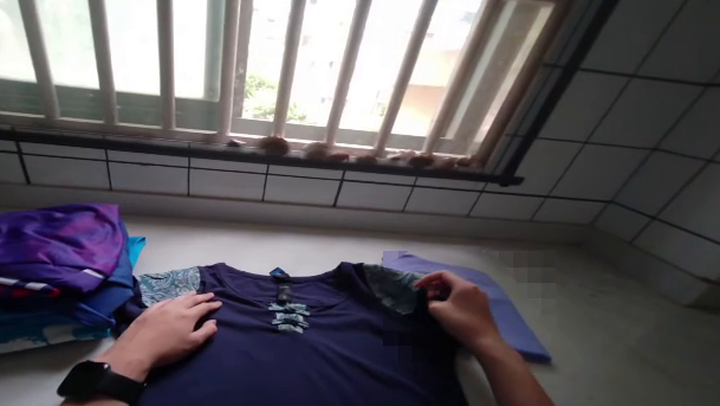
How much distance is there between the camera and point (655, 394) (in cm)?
50.5

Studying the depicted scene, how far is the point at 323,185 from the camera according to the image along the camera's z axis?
0.773 metres

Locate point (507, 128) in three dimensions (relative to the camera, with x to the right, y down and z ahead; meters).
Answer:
(0.263, -0.177, 0.792)

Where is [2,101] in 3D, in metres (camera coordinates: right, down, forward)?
(-0.632, -0.245, 0.577)

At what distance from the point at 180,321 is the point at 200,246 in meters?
0.251

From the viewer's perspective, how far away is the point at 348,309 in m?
0.505

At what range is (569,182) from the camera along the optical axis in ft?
2.957

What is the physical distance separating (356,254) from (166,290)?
35.2 centimetres

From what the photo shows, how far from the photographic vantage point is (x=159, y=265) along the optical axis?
51.0 cm

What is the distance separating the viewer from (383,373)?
412mm

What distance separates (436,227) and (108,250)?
66.4 cm

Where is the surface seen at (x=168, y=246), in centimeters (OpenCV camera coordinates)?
(-31.9, 9.5, 57.0)

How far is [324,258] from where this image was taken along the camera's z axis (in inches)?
25.32

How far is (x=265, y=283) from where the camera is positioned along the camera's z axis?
0.531 meters

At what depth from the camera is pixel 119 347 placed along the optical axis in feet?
1.008

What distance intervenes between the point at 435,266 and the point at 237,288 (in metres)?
0.349
